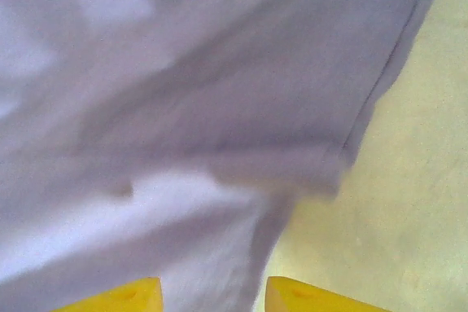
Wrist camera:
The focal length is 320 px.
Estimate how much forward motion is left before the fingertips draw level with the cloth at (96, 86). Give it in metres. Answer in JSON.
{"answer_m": 0.043}
